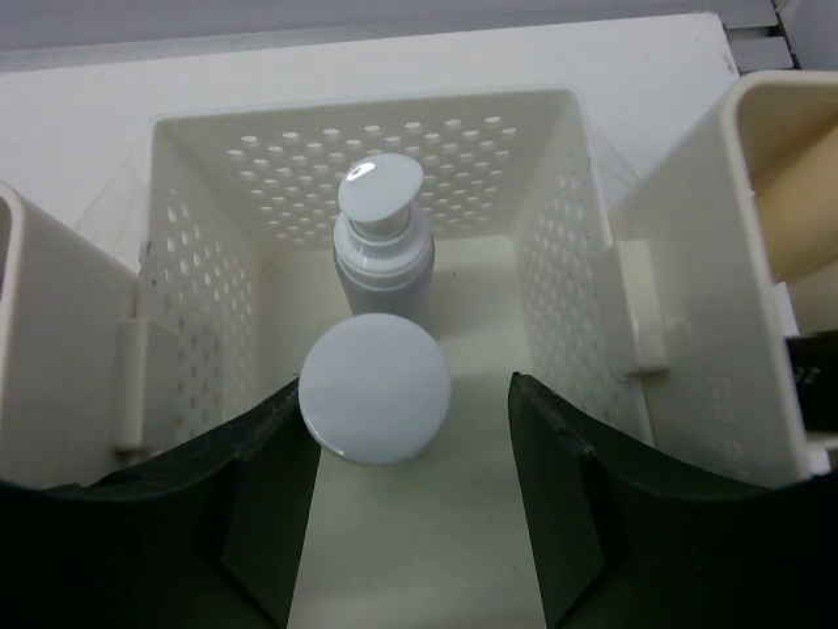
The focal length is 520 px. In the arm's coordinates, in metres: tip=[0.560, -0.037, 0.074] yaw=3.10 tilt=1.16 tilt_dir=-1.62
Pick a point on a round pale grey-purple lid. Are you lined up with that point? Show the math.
Round pale grey-purple lid: at (376, 387)
Where the gripper would land, going straight down: (414, 384)
Error right in the picture ~ -0.008 m
Error up in the picture ~ -0.008 m
Picture right, in the arm's axes = (cos(yaw), sin(yaw)) = (cos(3.10), sin(3.10)) = (-0.999, 0.042)
Picture up, in the arm's axes = (-sin(yaw), cos(yaw)) = (-0.042, -0.999)
Move = error right * picture right + error up * picture up = -0.008 * (-0.999, 0.042) + (-0.008) * (-0.042, -0.999) = (0.008, 0.008) m
New position = tip + move = (0.560, -0.037) + (0.008, 0.008) = (0.568, -0.029) m
Distance to move = sqrt(0.008**2 + 0.008**2) = 0.011 m
Lined up (within 0.02 m)? 0.011 < 0.02, so yes
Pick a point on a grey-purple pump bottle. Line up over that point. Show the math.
Grey-purple pump bottle: at (382, 236)
Where the gripper would land, going straight down: (414, 384)
Error right in the picture ~ -0.008 m
Error up in the picture ~ 0.031 m
Picture right, in the arm's axes = (cos(yaw), sin(yaw)) = (cos(3.10), sin(3.10)) = (-0.999, 0.042)
Picture up, in the arm's axes = (-sin(yaw), cos(yaw)) = (-0.042, -0.999)
Move = error right * picture right + error up * picture up = -0.008 * (-0.999, 0.042) + 0.031 * (-0.042, -0.999) = (0.007, -0.031) m
New position = tip + move = (0.560, -0.037) + (0.007, -0.031) = (0.567, -0.068) m
Distance to move = sqrt(0.007**2 + (-0.031)**2) = 0.032 m
Lined up before moving (within 0.02 m)? 0.032 >= 0.02, so no
